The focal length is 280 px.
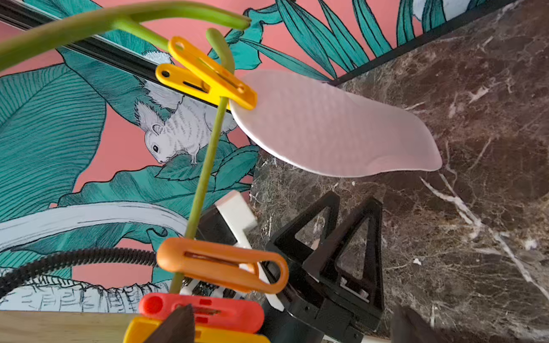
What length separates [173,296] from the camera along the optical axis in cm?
12.2

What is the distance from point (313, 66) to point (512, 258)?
403 mm

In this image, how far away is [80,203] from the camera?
0.583 meters

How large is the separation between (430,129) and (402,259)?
142 millimetres

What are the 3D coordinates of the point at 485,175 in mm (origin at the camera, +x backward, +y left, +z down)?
(-256, -200, 3)

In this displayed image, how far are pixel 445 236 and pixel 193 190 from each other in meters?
0.552

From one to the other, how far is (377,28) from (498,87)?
0.191 meters

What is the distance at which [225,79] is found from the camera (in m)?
0.170

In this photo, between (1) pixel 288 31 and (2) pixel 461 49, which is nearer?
(2) pixel 461 49

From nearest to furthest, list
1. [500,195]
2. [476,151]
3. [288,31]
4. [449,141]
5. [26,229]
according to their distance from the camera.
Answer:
[500,195]
[476,151]
[449,141]
[288,31]
[26,229]

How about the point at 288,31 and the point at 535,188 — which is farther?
the point at 288,31

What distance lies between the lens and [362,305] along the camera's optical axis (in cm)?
18.2

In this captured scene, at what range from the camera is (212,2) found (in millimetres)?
426

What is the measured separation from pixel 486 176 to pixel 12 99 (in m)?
0.749

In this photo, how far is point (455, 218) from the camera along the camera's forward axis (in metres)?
0.272

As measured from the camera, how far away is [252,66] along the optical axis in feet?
1.853

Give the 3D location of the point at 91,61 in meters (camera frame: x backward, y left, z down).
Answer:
(-0.606, 0.382, -0.218)

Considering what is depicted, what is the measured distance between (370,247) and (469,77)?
0.221 metres

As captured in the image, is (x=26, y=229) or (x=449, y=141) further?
(x=26, y=229)

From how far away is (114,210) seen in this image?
61.1 cm

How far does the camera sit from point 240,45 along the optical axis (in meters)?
0.506

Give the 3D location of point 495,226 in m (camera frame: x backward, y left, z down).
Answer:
(-0.240, -0.196, 0.045)

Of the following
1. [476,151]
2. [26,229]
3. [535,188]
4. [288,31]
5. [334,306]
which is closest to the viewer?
[334,306]
